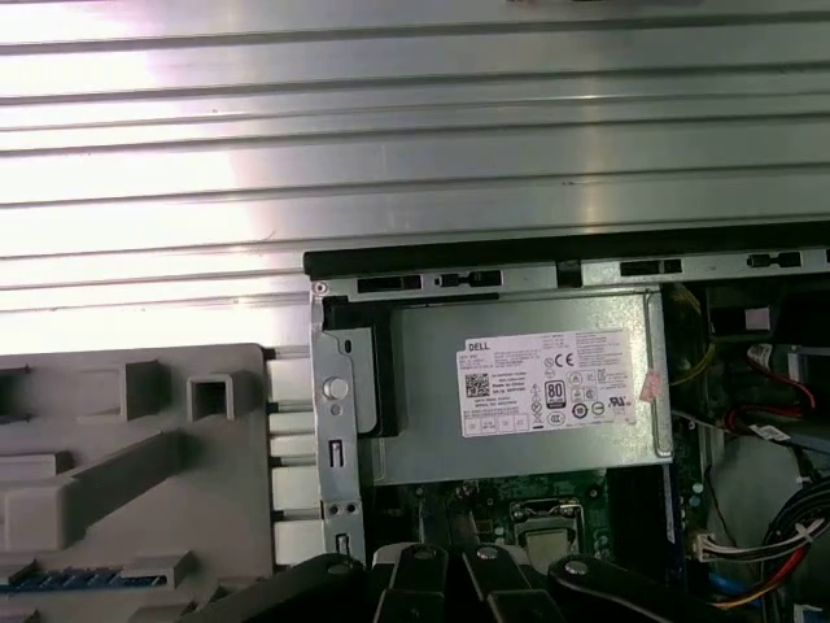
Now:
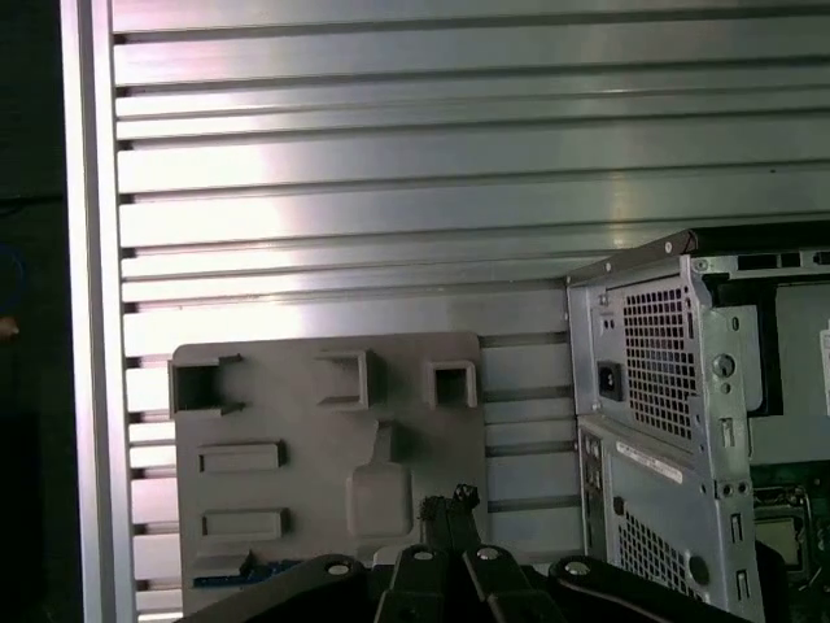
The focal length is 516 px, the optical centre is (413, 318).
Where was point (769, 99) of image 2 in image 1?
[561, 112]
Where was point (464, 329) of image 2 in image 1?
[251, 341]
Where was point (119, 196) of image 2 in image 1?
out of view
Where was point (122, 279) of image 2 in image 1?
out of view
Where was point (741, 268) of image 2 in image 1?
[361, 290]
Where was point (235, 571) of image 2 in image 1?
[4, 580]
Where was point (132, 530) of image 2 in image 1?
out of view
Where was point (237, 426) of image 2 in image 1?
[25, 436]
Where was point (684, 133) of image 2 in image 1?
[474, 146]
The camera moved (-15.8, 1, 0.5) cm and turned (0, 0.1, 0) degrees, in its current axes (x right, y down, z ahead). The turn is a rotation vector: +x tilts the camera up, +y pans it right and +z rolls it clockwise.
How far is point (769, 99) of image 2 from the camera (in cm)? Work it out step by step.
Same point in image 1: (561, 112)
Lens distortion: small
With the camera's turn undone = (561, 112) rotated by (0, -0.1, 0) degrees = (560, 112)
Shift in x = 560 − 769 = -209 px
Pixels from centre = 560 − 413 = 147 px
Depth = (focal length × move right − pixels from centre × move ahead) / shift = (516 × (-15.8) − 147 × 0.5) / (-209) = (-8152.8 − 73.5) / (-209) = -8226.3 / (-209) = 39.4 cm
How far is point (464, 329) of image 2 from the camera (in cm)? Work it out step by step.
Same point in image 1: (251, 341)
Lens distortion: small
With the camera's turn undone = (251, 341) rotated by (0, -0.1, 0) degrees = (250, 341)
Shift in x = 250 − 464 = -214 px
Pixels from centre = 250 − 413 = -163 px
Depth = (focal length × move right − pixels from centre × move ahead) / shift = (516 × (-15.8) − (-163) × 0.5) / (-214) = (-8152.8 − (-81.5)) / (-214) = -8071.3 / (-214) = 37.7 cm
